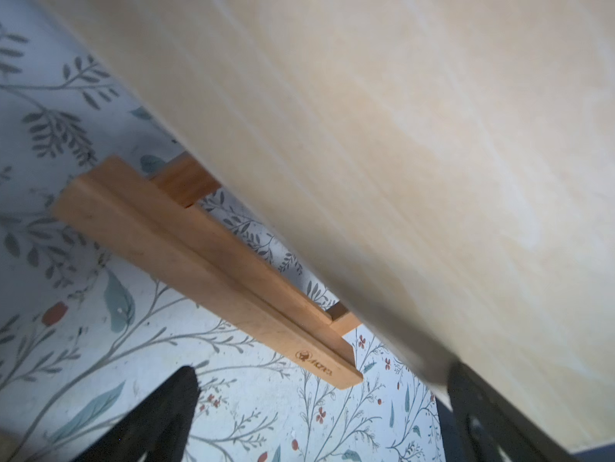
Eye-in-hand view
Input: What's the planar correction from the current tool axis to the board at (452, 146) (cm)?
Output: right 2.9cm, up 7.8cm
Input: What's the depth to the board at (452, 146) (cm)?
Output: roughly 5.7cm
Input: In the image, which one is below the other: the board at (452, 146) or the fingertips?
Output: the fingertips
